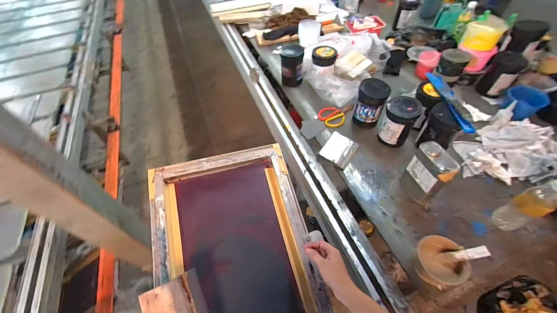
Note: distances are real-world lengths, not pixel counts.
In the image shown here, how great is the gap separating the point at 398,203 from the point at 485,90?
71.7cm

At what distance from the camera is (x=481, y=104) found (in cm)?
97.2

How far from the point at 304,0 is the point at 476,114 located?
1211 mm

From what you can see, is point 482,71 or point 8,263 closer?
point 8,263

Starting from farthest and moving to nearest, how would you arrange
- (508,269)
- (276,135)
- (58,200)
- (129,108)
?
1. (129,108)
2. (276,135)
3. (508,269)
4. (58,200)

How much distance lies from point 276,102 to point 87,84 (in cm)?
96.9

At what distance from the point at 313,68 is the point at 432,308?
93.8 centimetres

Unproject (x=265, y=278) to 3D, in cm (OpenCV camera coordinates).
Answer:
(-3.2, 31.4, 62.4)

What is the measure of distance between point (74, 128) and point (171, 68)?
1.734 m

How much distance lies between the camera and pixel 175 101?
226.3 cm

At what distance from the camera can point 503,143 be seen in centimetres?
83.2

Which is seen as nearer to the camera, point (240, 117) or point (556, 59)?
point (556, 59)

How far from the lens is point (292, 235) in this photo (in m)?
0.671

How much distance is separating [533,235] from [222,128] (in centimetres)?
188.3

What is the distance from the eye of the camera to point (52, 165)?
557 millimetres

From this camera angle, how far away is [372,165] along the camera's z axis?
856 millimetres

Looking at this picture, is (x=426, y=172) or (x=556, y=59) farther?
(x=556, y=59)

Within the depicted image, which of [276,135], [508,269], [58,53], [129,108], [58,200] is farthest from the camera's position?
[129,108]

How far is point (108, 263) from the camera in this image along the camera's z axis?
3.163 ft

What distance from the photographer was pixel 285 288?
612 mm

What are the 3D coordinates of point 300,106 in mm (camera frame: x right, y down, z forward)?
(95, -221, 1076)

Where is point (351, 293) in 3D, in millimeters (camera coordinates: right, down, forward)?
(147, 276, 492)

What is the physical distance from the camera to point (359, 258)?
648mm
